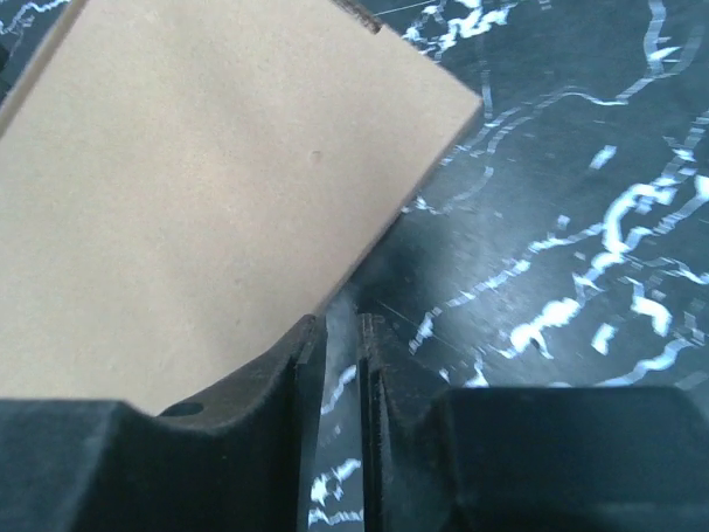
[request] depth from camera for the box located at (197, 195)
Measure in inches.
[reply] 6.3
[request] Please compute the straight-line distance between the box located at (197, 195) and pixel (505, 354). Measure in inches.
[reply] 5.1
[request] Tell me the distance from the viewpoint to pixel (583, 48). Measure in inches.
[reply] 6.7
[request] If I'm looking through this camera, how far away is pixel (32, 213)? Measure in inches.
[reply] 6.7
